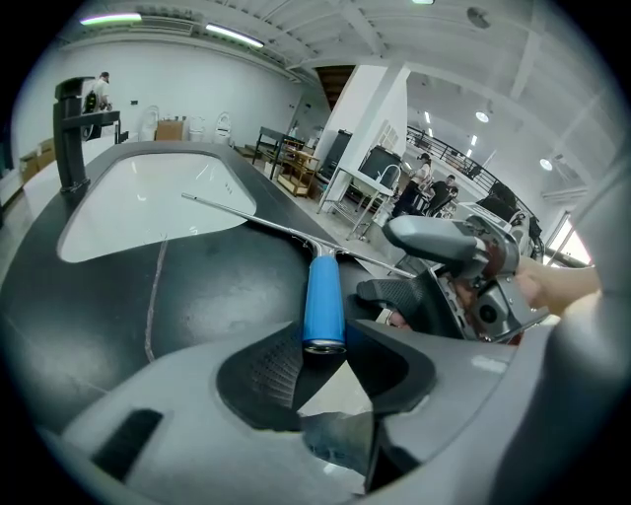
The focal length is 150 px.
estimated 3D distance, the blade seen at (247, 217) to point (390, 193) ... 215 centimeters
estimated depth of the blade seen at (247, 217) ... 19 centimeters
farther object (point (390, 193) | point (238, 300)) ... point (390, 193)
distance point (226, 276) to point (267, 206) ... 16 centimeters
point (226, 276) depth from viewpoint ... 12 centimeters
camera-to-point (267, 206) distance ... 25 centimeters
